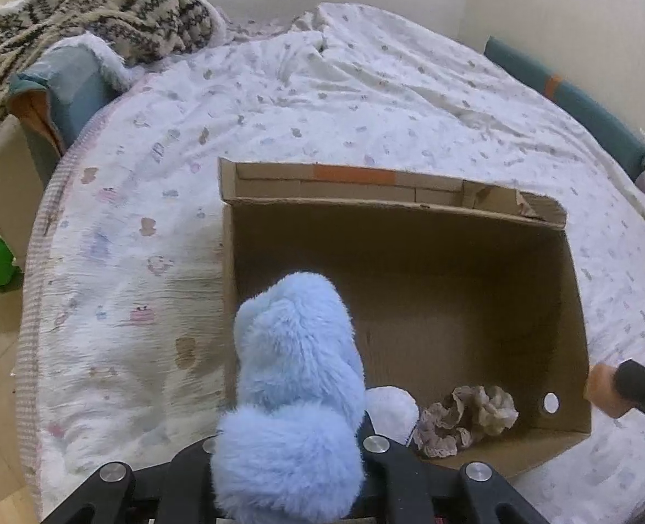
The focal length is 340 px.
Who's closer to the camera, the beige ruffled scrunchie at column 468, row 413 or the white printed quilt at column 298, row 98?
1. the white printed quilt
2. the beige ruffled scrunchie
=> 2
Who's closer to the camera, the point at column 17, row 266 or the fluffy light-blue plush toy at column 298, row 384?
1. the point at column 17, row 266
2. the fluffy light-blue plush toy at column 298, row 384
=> 2
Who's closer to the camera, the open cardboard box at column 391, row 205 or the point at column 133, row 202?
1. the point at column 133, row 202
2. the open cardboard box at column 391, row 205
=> 2
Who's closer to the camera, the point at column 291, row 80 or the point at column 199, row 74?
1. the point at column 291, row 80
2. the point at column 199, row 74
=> 2
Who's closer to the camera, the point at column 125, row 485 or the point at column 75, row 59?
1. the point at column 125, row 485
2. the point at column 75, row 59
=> 1
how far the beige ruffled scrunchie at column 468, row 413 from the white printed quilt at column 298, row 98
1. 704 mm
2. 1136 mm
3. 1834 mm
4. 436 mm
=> 1
